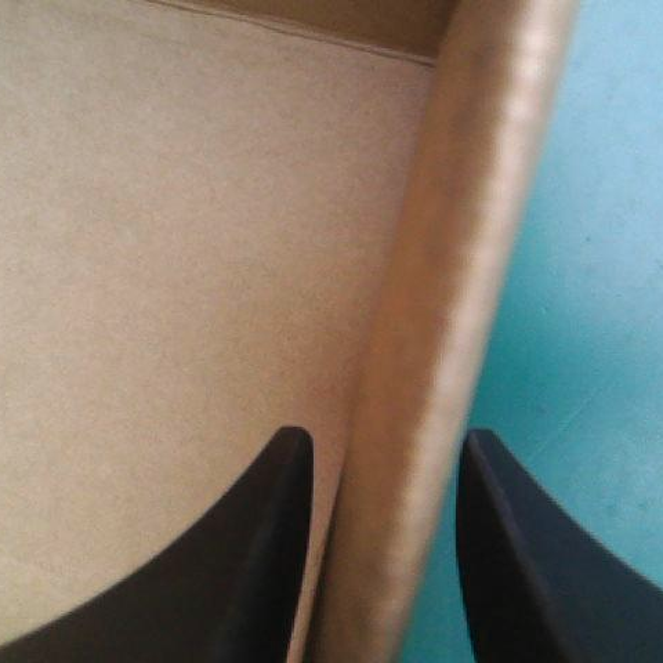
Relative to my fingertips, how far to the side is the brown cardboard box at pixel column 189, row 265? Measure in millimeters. left by 46 mm
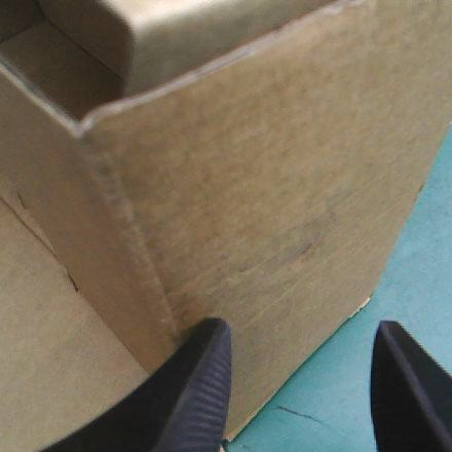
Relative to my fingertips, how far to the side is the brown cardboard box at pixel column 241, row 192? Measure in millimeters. left by 11 mm
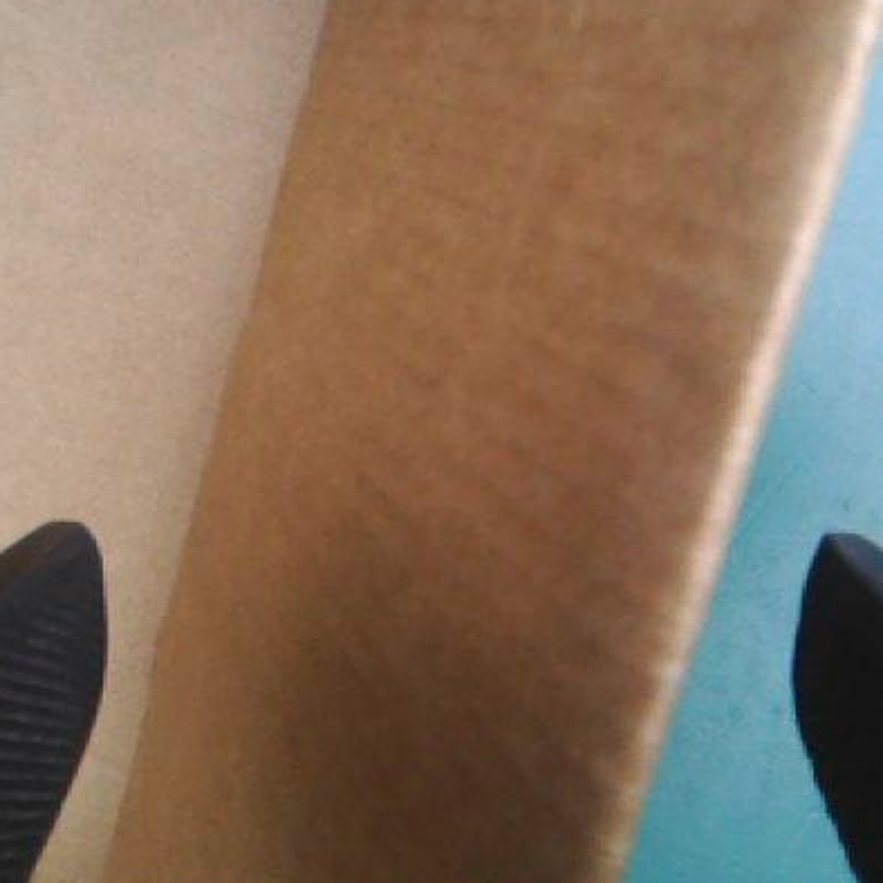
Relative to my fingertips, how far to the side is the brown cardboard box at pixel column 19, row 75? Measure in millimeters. left by 74 mm
